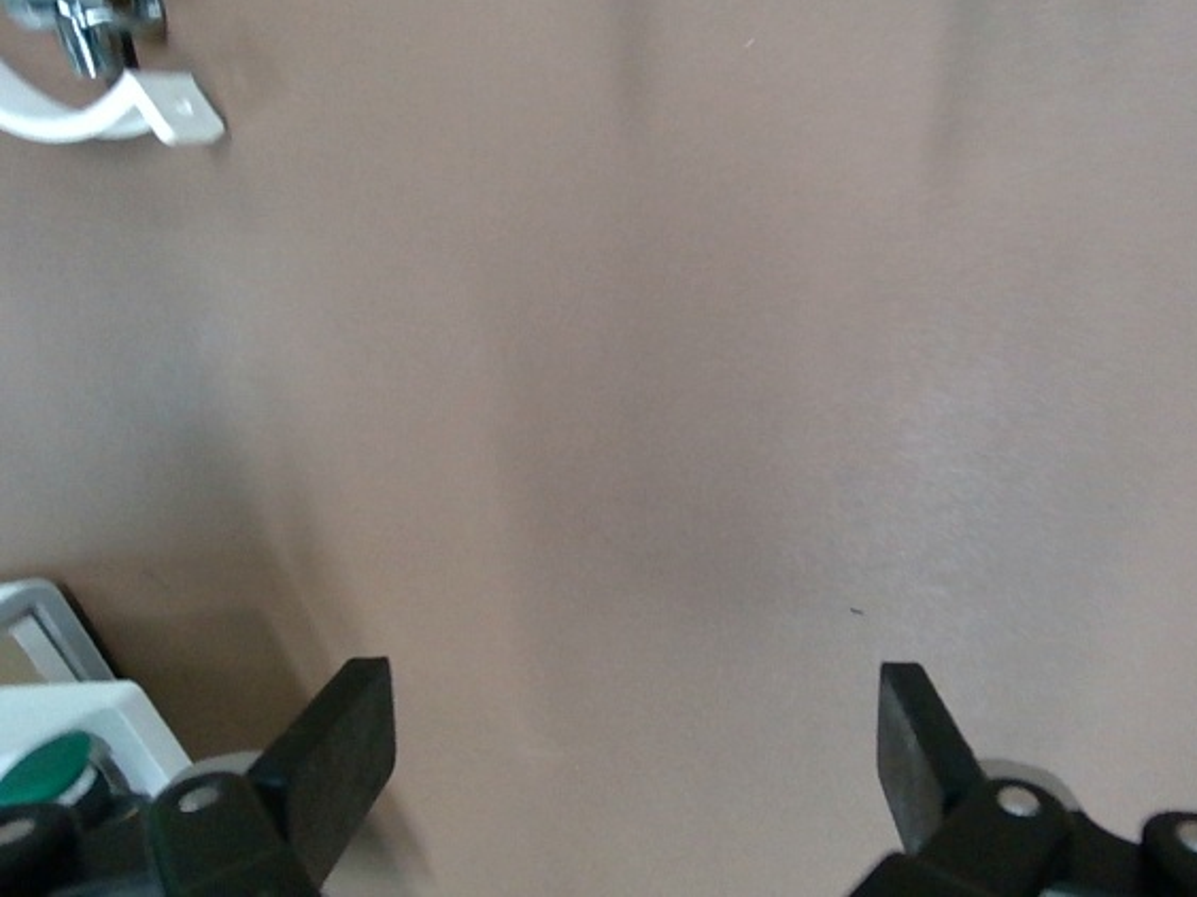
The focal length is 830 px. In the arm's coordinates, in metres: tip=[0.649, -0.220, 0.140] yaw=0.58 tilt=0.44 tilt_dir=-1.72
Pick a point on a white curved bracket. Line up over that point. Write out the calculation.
White curved bracket: at (126, 109)
Spot straight below the gripper: (778, 412)
Error right in the picture ≈ -0.238 m
Error up in the picture ≈ 0.104 m
Picture right, in the arm's axes = (cos(yaw), sin(yaw)) = (cos(0.58), sin(0.58)) = (0.836, 0.548)
Picture up, in the arm's axes = (-sin(yaw), cos(yaw)) = (-0.548, 0.836)
Move = error right × picture right + error up × picture up = -0.238 × (0.836, 0.548) + 0.104 × (-0.548, 0.836) = (-0.256, -0.043) m
Goal = tip + move = (0.649, -0.220) + (-0.256, -0.043) = (0.393, -0.263) m
Length of the move = √((-0.256)² + (-0.043)²) = 0.260 m
Lined up before the move (within 0.02 m)? 0.260 ≥ 0.02, so no
